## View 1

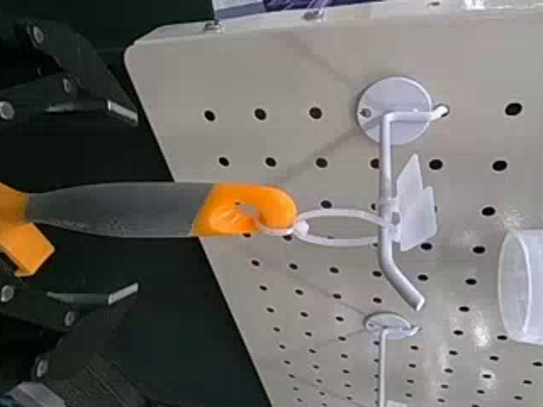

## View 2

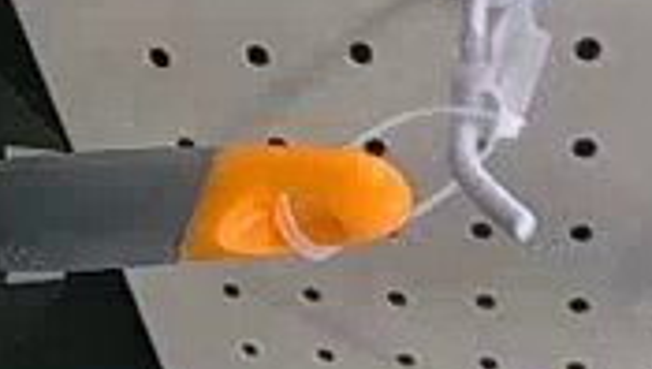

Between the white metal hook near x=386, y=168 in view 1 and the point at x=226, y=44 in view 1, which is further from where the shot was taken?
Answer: The point at x=226, y=44 in view 1.
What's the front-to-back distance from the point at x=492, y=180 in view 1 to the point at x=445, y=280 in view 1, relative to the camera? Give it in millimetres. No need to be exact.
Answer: ~53 mm.
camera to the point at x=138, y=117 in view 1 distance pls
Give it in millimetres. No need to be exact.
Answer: ~238 mm.
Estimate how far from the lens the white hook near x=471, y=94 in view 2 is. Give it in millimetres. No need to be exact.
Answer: ~132 mm.
